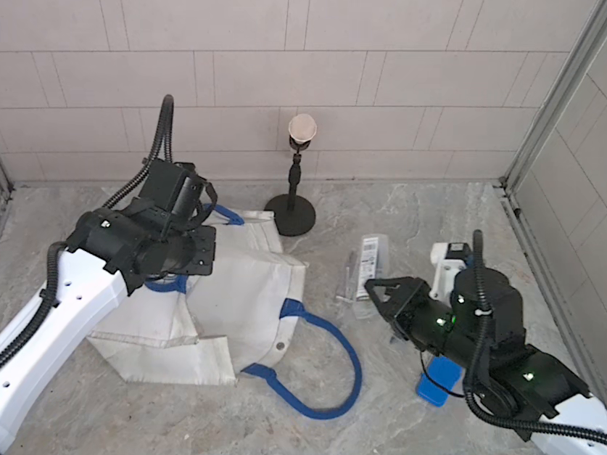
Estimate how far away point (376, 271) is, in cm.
77.4
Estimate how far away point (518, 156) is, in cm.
120.4
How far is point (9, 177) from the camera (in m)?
1.237
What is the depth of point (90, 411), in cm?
88.5
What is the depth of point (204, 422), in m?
0.875
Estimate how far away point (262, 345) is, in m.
0.927
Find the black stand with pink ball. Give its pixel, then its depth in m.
(302, 128), 0.948 m
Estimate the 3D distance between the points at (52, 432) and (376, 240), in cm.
59.8
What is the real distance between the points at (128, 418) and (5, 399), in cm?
48.5
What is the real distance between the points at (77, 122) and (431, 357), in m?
0.841
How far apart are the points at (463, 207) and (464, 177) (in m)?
0.106
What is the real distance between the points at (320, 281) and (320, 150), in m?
0.320
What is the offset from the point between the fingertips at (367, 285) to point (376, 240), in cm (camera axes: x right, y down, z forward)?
2.1, -6.4, 3.3
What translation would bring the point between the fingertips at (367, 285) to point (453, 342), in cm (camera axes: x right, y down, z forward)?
6.6, 5.1, -14.4
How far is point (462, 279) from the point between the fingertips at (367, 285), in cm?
18.9
